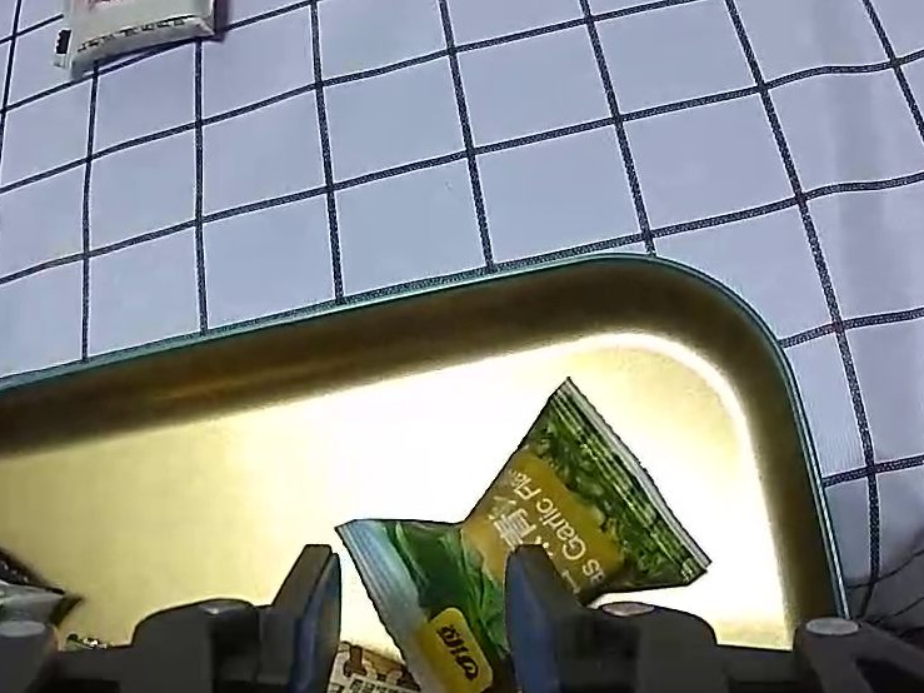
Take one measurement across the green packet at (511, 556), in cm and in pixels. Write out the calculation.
True size ≈ 6.7 cm
Opposite edges: (392, 638), (642, 467)
Size in the image = √((642 − 392)² + (638 − 467)²) = 303 px
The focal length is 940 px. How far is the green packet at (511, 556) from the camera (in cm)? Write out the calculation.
Depth = focal length × true size ÷ size in the image = 940 × 6.7 ÷ 303 = 20.8 cm
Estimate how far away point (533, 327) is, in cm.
22.2
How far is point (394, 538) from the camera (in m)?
0.20
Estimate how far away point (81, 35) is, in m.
0.30
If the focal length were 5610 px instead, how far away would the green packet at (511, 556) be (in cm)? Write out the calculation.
Depth = focal length × true size ÷ size in the image = 5610 × 6.7 ÷ 303 = 124.0 cm
